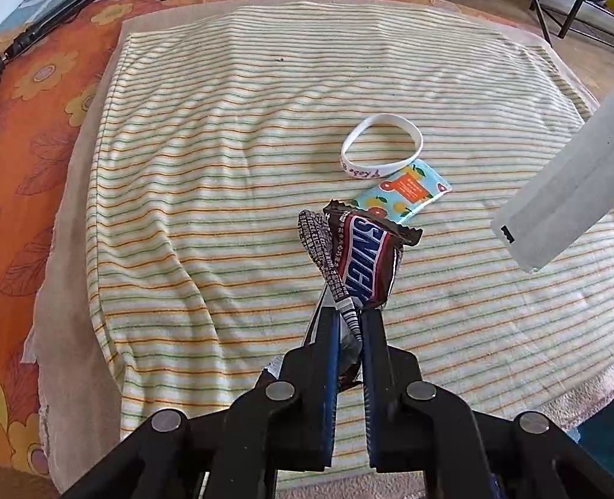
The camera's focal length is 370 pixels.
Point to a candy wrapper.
[360, 256]
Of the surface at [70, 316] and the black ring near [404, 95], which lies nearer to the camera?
Not visible
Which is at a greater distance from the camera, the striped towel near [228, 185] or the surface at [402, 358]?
striped towel near [228, 185]
